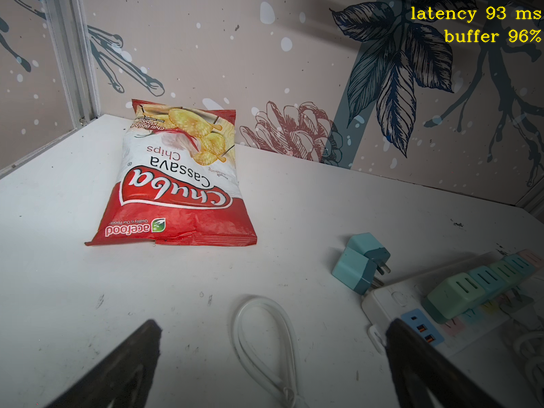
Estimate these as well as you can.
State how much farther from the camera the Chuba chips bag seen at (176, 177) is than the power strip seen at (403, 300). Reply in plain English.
The Chuba chips bag seen at (176, 177) is 44 millimetres farther back.
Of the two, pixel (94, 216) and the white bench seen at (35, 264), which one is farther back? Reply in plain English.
Pixel (94, 216) is the more distant one.
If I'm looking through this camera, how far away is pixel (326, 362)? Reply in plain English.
223 millimetres from the camera.
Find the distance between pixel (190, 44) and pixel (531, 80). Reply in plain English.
757 millimetres
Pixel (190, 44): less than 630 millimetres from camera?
Yes.
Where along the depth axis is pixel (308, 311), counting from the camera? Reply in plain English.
That's 258 millimetres.
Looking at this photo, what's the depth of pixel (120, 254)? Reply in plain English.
Close to 254 millimetres.
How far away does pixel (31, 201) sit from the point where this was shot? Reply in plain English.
I'd say 276 millimetres.
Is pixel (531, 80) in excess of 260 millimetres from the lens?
Yes.
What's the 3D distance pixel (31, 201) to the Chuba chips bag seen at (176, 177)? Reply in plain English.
Looks like 169 millimetres.
